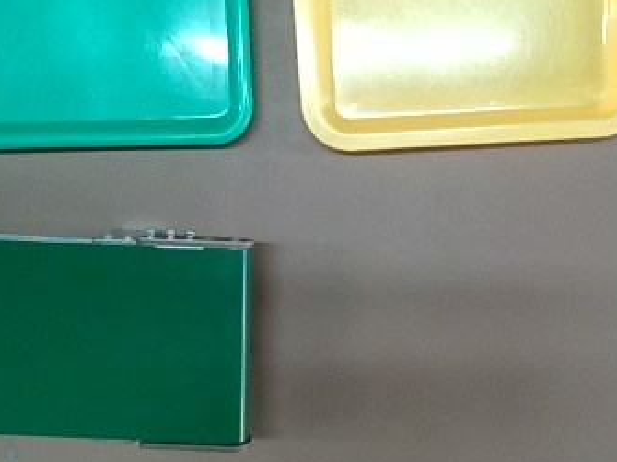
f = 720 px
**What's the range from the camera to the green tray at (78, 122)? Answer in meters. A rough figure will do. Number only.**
0.59

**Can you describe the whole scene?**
The view looks down on a plain grey-brown surface. A shiny green tray and a yellow tray are partly visible along the top, and a dark green conveyor belt with metal edges comes in from the left below them. The lower right of the surface is empty apart from soft shadows.

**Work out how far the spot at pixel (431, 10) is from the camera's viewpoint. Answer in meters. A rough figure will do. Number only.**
0.55

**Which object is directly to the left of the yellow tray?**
A bright green tray is to the left of the yellow tray.

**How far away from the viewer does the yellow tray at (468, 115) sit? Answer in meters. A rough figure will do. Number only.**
0.56

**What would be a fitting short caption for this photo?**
Two trays and a conveyor belt from above

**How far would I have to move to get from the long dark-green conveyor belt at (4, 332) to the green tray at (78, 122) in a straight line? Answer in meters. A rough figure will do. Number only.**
0.17

